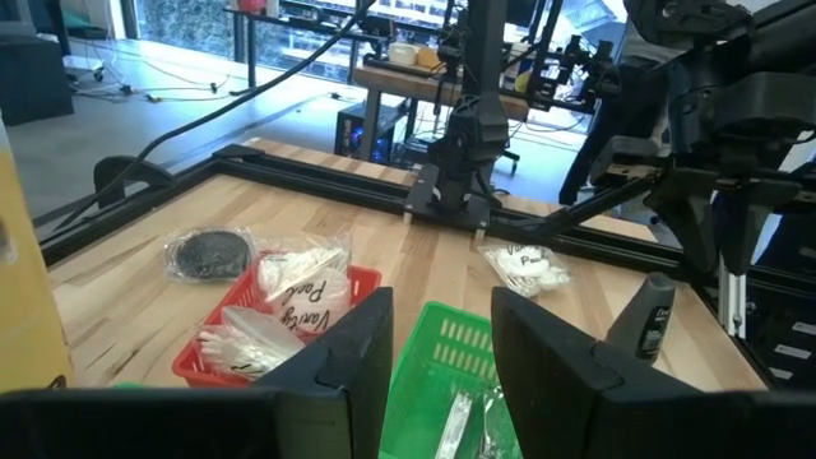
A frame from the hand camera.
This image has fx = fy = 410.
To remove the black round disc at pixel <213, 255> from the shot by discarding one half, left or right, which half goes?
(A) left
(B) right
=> A
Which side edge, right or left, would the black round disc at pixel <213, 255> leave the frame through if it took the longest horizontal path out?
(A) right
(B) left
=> A
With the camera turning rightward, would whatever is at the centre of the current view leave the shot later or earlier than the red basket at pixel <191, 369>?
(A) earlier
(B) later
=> B
